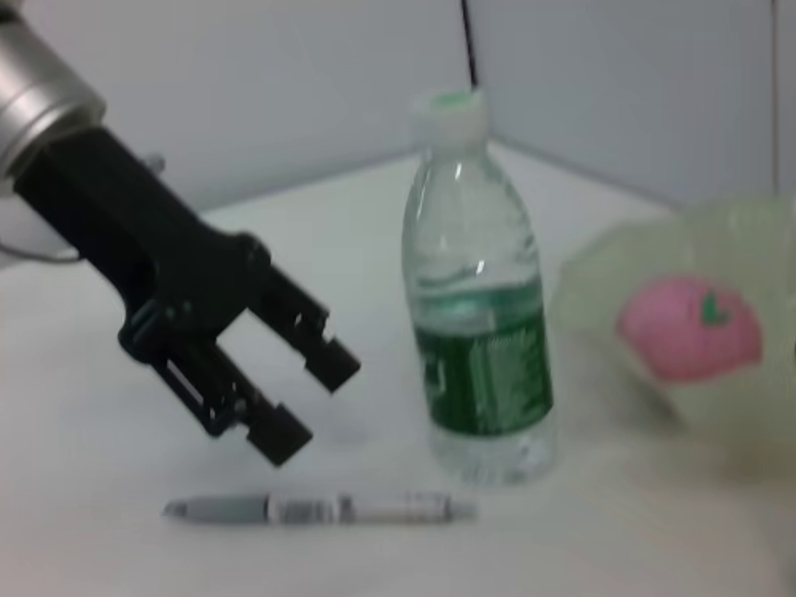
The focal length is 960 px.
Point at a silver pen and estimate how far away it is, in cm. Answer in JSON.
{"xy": [316, 510], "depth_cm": 43.8}
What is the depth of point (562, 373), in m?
0.529
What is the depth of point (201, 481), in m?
0.486
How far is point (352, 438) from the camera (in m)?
0.500
